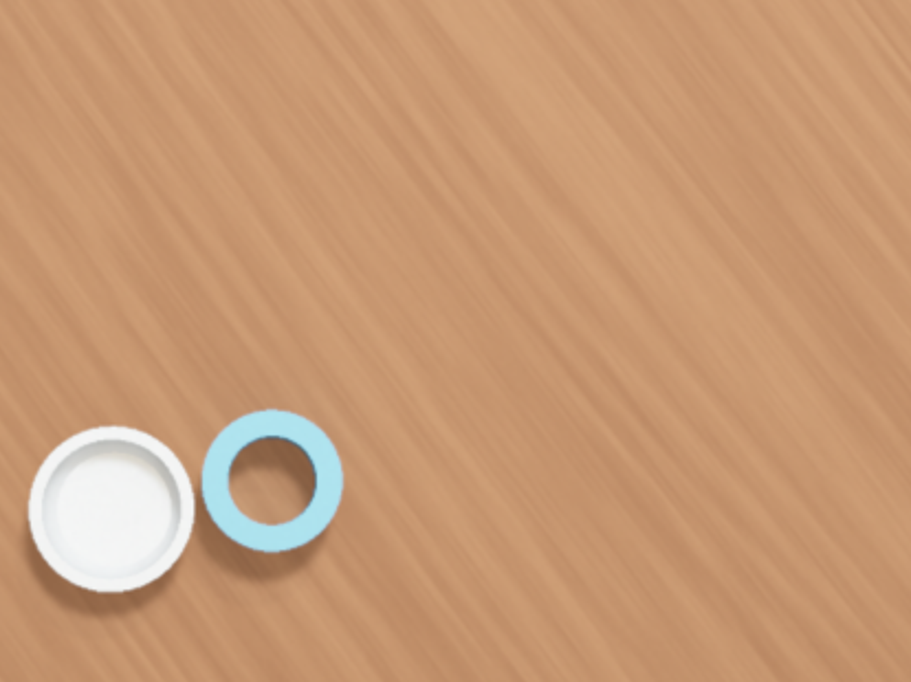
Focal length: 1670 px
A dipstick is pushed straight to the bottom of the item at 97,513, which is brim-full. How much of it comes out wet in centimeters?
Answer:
1.2 cm
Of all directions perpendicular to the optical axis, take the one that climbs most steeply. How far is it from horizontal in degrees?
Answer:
10 deg
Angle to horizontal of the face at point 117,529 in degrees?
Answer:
0 deg
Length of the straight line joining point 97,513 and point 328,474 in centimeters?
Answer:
8.5 cm
